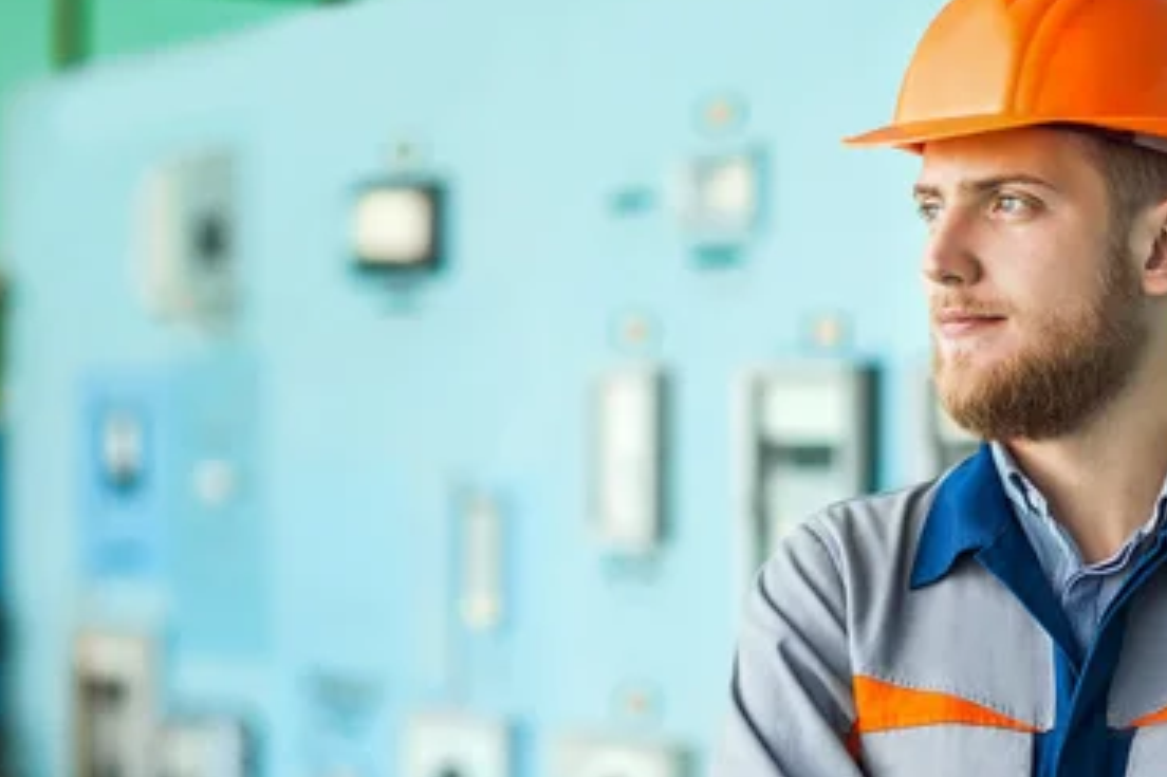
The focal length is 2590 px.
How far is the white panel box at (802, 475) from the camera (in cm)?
376.2
